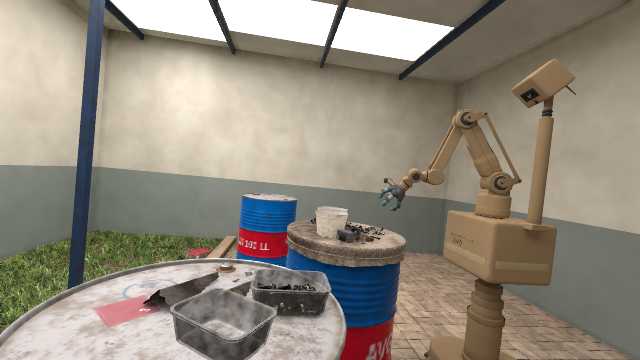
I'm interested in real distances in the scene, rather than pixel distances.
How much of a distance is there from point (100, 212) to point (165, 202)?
34.84 inches

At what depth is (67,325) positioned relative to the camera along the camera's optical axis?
45.9cm

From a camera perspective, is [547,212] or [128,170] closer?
[547,212]

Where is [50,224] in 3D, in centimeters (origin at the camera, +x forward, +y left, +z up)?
(311.9, 314.3, -51.9)

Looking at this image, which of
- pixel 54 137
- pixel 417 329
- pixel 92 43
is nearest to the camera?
pixel 92 43

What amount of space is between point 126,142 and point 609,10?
5680mm

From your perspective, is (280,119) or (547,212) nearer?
(547,212)

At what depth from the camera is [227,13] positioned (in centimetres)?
307.8

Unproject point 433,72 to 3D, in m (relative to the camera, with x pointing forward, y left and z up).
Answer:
(4.140, -1.757, 1.664)

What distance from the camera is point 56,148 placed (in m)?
3.105

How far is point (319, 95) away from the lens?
13.765ft

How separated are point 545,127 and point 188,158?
4.060 metres

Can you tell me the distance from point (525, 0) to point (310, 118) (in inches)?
108.51

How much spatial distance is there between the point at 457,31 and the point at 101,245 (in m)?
4.780

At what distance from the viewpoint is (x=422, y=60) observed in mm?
3605

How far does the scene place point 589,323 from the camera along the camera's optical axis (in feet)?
7.689

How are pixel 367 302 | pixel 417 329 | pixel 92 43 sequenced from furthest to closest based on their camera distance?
pixel 417 329
pixel 92 43
pixel 367 302

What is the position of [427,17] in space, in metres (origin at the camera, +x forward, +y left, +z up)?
(2.789, -1.121, 1.695)

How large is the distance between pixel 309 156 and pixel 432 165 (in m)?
2.848

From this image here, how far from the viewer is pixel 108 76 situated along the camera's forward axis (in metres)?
3.786

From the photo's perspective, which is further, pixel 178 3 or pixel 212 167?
pixel 212 167

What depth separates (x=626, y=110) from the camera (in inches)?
87.93

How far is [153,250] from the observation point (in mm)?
3208
